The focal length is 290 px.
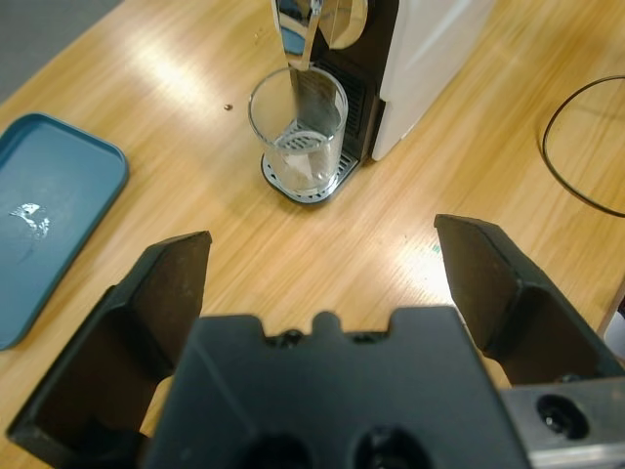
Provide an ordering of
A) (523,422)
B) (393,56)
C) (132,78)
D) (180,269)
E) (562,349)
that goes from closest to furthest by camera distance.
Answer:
(523,422), (562,349), (180,269), (393,56), (132,78)

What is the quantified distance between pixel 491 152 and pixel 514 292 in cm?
30.6

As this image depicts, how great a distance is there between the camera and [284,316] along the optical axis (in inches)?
10.91

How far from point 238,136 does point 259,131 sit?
0.11 metres

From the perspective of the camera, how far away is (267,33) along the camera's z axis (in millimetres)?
361

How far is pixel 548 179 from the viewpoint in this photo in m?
0.31

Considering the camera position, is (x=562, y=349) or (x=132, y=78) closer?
(x=562, y=349)

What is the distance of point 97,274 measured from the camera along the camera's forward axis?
0.945 feet

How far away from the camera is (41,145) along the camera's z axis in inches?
12.64

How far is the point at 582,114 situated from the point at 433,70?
22.5 centimetres

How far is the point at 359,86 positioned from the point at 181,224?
215mm

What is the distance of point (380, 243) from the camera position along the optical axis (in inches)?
11.60

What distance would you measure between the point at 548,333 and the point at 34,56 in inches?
75.80

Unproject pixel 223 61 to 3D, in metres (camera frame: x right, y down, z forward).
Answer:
(-0.116, -0.233, 0.351)

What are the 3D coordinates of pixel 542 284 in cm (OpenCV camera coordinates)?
(5.6, 0.8, 7.3)

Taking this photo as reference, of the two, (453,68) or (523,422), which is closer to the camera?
(523,422)

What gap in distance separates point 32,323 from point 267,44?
1.309 feet

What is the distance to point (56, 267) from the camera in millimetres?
287

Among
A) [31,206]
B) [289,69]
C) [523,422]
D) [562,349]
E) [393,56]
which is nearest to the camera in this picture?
[523,422]

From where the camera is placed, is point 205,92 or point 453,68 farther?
point 205,92

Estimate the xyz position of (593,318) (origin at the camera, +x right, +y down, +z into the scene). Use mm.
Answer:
(266, 63, 276)

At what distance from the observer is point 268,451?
0.04 meters

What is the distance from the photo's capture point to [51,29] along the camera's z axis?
1.23 m
